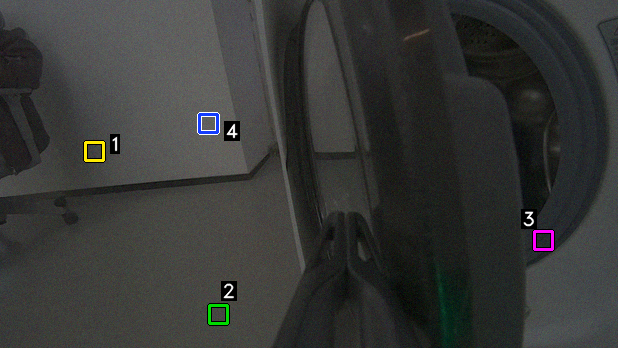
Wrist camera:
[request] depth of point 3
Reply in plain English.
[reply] Point 3 sits about 0.24 m away.
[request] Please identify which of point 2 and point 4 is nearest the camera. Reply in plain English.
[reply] Point 2, by the look of it.
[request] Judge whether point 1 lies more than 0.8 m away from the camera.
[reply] yes
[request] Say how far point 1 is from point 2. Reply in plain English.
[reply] Looks like 1.31 m.
